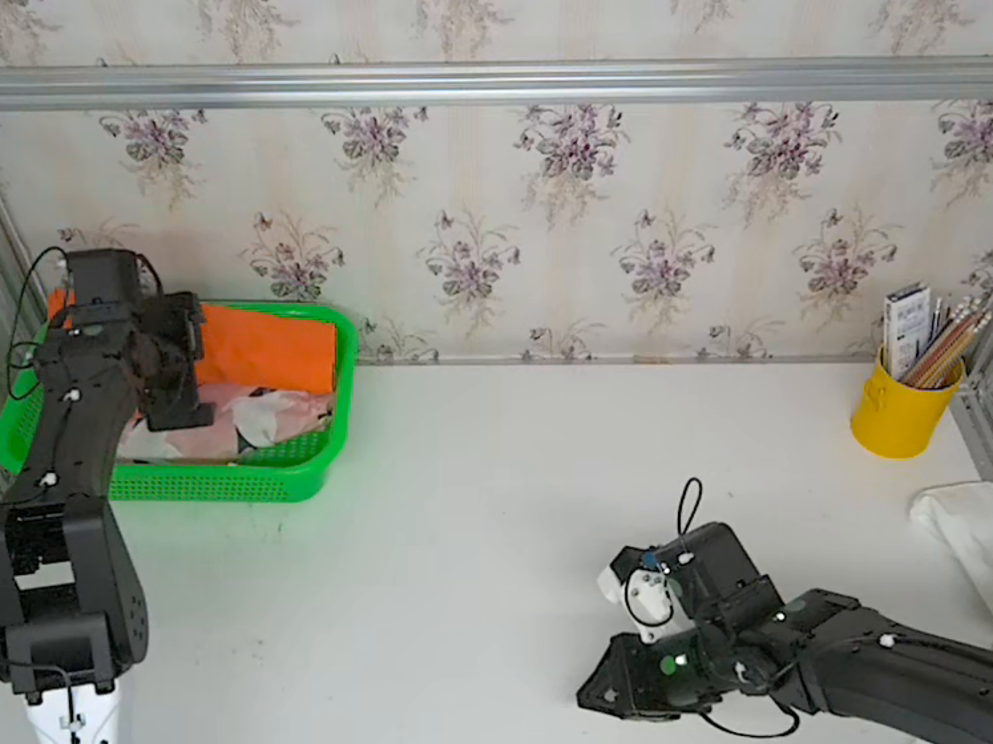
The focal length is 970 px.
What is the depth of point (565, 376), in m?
1.263
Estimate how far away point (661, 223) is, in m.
1.139
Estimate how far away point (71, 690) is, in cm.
63.9
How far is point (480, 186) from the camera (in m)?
1.095
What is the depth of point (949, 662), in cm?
56.6
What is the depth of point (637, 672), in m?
0.792
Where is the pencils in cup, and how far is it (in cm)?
(927, 338), 109.2 cm
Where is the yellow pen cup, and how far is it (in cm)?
(893, 419), 111.9 cm
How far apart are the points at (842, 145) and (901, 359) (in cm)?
24.7
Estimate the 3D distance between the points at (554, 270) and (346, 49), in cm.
34.9
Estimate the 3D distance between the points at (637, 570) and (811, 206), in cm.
53.2
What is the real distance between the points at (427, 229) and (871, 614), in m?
0.695
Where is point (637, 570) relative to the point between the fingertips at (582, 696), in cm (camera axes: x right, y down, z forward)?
4.3, -12.0, -4.3
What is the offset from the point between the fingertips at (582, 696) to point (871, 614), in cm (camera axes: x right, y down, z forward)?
17.0, -11.3, -23.3
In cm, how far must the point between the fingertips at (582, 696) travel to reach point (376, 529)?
33.6
